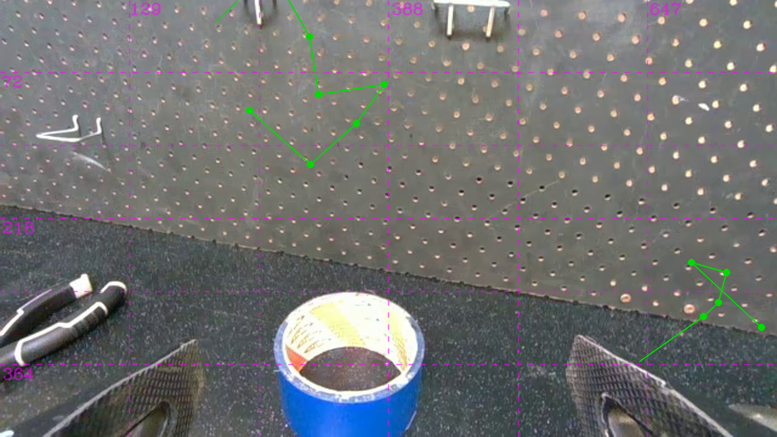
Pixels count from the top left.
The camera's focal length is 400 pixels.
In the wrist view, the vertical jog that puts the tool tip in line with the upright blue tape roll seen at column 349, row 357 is 15.5 cm down.
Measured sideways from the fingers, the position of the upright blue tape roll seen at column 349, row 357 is 3.0 cm to the left.
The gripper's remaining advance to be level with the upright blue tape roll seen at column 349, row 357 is 13.9 cm.
